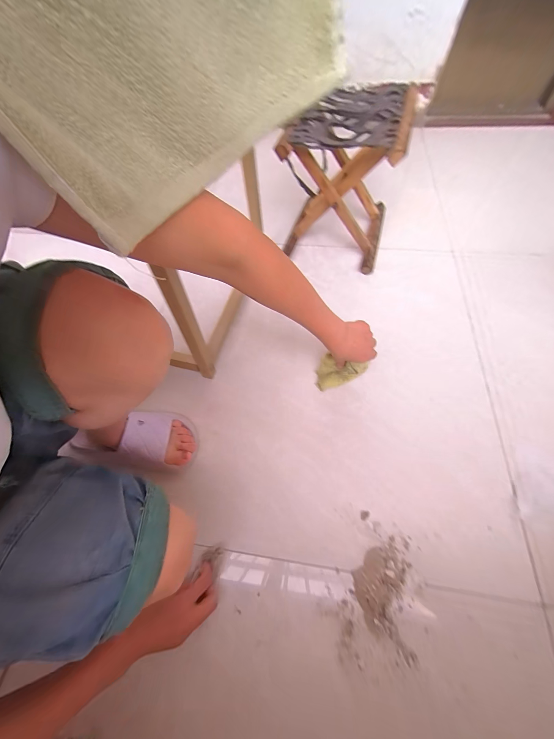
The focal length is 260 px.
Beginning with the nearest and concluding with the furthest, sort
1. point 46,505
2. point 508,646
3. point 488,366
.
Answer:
point 46,505
point 508,646
point 488,366

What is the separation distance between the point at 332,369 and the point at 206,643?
49.5 cm

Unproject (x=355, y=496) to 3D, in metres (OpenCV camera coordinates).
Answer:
(0.145, 0.233, 0.480)

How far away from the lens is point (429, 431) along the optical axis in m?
0.526

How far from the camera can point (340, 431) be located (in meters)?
0.538

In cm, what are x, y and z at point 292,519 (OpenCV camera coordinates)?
(2.8, 27.0, 46.9)

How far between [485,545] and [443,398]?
0.261 metres

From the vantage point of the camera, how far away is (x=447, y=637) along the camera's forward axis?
0.389 meters

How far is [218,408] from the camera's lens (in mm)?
564

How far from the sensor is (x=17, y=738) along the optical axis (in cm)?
22.8

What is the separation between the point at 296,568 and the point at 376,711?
0.187 metres

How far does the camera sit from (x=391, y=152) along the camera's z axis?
1.612 feet

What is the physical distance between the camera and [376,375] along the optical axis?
0.589 m

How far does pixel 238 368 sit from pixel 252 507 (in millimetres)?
288

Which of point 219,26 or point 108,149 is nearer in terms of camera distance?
point 108,149

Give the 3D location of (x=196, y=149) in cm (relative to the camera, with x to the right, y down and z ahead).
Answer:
(-5.9, -15.9, 18.9)

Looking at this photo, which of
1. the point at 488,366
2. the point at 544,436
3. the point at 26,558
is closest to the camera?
the point at 26,558

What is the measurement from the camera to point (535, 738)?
34.4 centimetres

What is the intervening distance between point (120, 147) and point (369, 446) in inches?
21.32

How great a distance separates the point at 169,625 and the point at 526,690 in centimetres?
50.5

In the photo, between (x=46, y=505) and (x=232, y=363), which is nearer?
(x=46, y=505)

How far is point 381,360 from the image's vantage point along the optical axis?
0.610 metres
